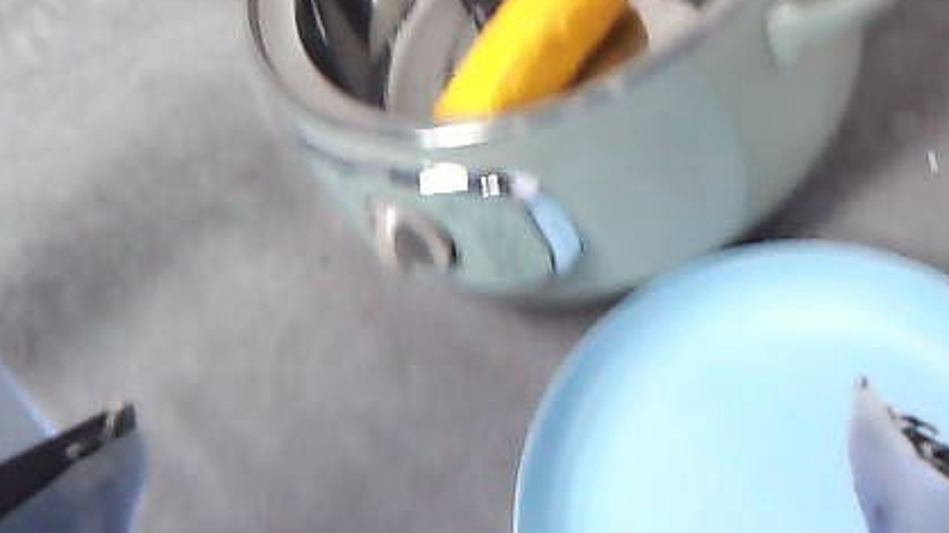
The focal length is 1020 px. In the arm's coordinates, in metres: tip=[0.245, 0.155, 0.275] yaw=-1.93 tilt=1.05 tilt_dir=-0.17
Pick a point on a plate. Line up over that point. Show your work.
Plate: at (795, 488)
Spot straight below the gripper: below the picture
Error right in the picture: about 0.033 m
Error up in the picture: about 0.094 m
Picture right, in the arm's axes = (cos(yaw), sin(yaw)) = (cos(-1.93), sin(-1.93)) = (-0.352, -0.936)
Picture up, in the arm's axes = (-sin(yaw), cos(yaw)) = (0.936, -0.352)
Move = error right * picture right + error up * picture up = 0.033 * (-0.352, -0.936) + 0.094 * (0.936, -0.352) = (0.076, -0.064) m
Target = tip + move = (0.245, 0.155) + (0.076, -0.064) = (0.321, 0.091) m
Length of the move = sqrt(0.076^2 + (-0.064)^2) = 0.099 m
Already lined up (within 0.02 m)? 0.099 >= 0.02, so no
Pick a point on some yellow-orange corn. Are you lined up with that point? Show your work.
Yellow-orange corn: at (534, 28)
Spot straight below the gripper: below the picture
Error right in the picture: about -0.039 m
Error up in the picture: about 0.267 m
Picture right, in the arm's axes = (cos(yaw), sin(yaw)) = (cos(-1.93), sin(-1.93)) = (-0.352, -0.936)
Picture up, in the arm's axes = (-sin(yaw), cos(yaw)) = (0.936, -0.352)
Move = error right * picture right + error up * picture up = -0.039 * (-0.352, -0.936) + 0.267 * (0.936, -0.352) = (0.264, -0.057) m
Target = tip + move = (0.245, 0.155) + (0.264, -0.057) = (0.509, 0.098) m
Length of the move = sqrt(0.264^2 + (-0.057)^2) = 0.270 m
Lined up (within 0.02 m)? 0.270 >= 0.02, so no
